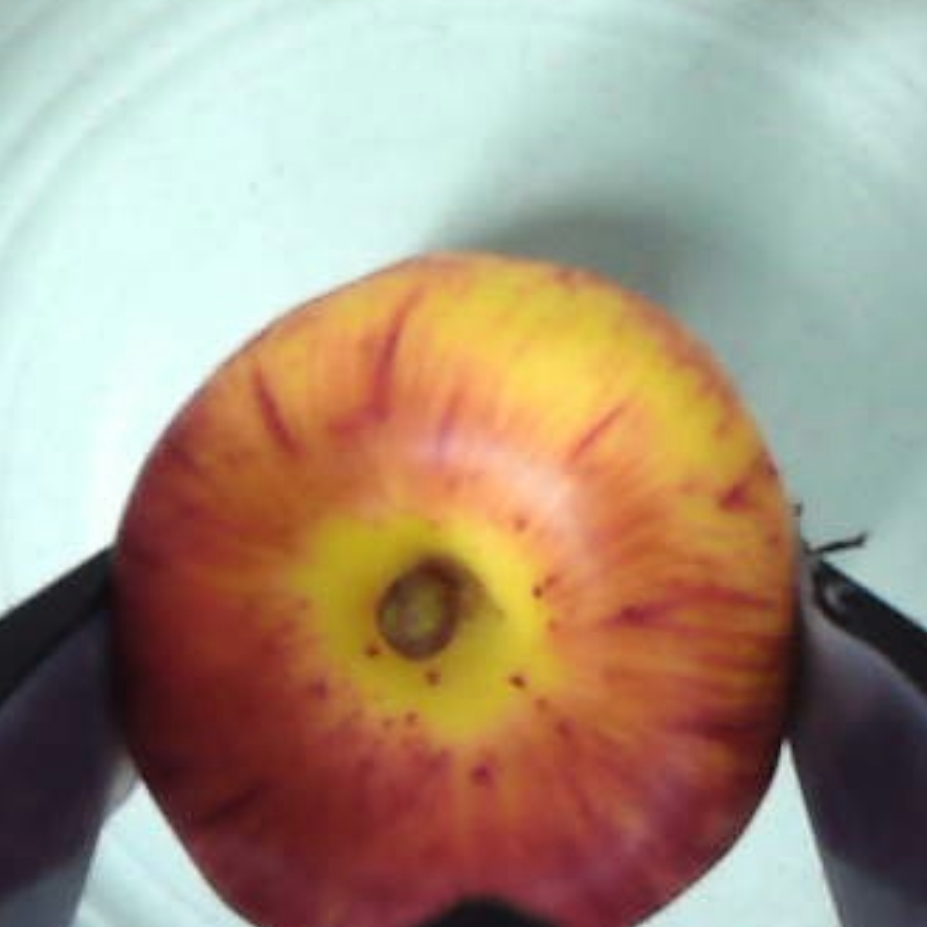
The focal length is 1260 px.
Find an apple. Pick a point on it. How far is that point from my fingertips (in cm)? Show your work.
Where the fingertips would meet: at (462, 580), depth ~ 13.4 cm
Apple: at (456, 549), depth ~ 10.7 cm
Forward = object depth - fingertip depth = 10.7 - 13.4 = -2.7 cm
Right of the fingertips ~ 0.0 cm
Down from the fingertips ~ -0.8 cm
Straight-line distance = sqrt(forward**2 + right**2 + down**2) = sqrt((-2.7)**2 + 0.0**2 + (-0.8)**2) = 2.8 cm
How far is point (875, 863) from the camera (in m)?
0.105
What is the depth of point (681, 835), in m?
0.106
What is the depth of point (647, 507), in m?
0.106
